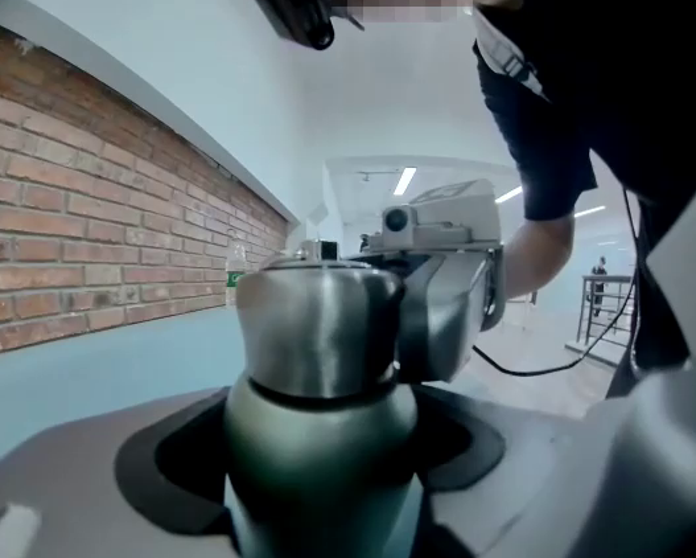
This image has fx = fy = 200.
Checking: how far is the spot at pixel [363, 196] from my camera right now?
4.4 m.
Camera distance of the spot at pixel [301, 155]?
1.7 m.
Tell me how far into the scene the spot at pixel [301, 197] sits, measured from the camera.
1.7 m.
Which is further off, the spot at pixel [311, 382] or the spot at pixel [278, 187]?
The spot at pixel [278, 187].
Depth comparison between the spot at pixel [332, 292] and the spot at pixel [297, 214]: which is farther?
The spot at pixel [297, 214].
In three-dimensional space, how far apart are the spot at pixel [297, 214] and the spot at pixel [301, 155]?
0.6 m.
